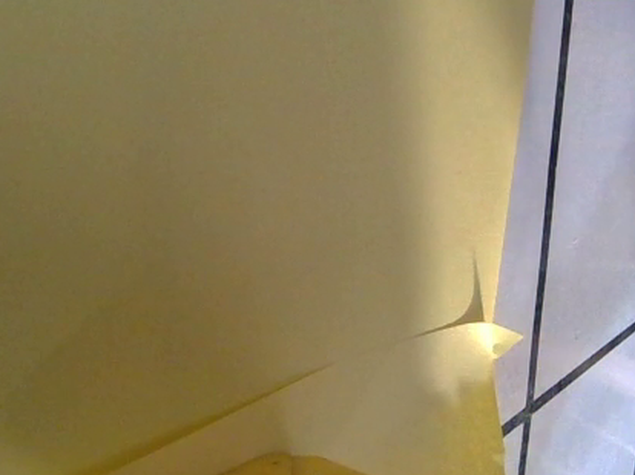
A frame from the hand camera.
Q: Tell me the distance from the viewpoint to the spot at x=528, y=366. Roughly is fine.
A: 151 mm
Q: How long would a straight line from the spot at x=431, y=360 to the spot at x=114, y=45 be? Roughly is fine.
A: 81 mm
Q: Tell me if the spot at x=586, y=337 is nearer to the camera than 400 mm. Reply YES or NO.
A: YES
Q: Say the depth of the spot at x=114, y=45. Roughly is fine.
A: 62 mm
